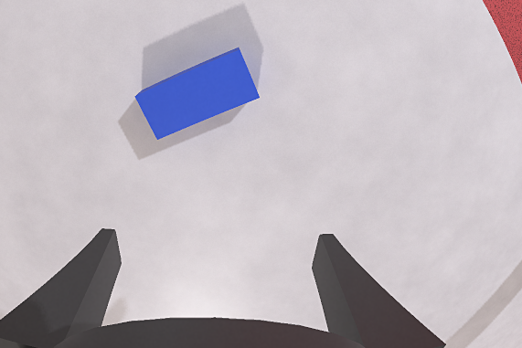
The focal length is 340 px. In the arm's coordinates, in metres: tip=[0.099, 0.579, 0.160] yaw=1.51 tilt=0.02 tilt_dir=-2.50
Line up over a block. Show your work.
Block: at (197, 93)
Going straight down, the gripper lands at: (222, 132)
Offset right in the picture ≈ -0.015 m
Offset up in the picture ≈ 0.032 m
Picture right, in the arm's axes = (cos(yaw), sin(yaw)) = (cos(1.51), sin(1.51)) = (0.061, 0.998)
Picture up, in the arm's axes = (-sin(yaw), cos(yaw)) = (-0.998, 0.061)
Move = offset right · picture right + offset up · picture up = -0.015 · (0.061, 0.998) + 0.032 · (-0.998, 0.061) = (-0.033, -0.013) m
Goal = tip + move = (0.099, 0.579) + (-0.033, -0.013) = (0.066, 0.566) m
Distance to move = √((-0.033)² + (-0.013)²) = 0.035 m
Lined up already (within 0.02 m)? 0.035 ≥ 0.02, so no
